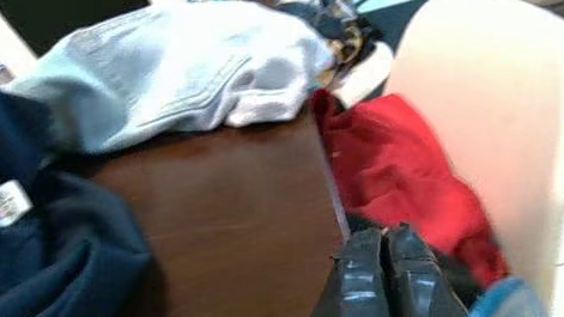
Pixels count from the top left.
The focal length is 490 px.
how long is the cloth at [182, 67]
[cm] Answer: 20.5
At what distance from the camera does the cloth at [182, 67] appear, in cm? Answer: 35.4
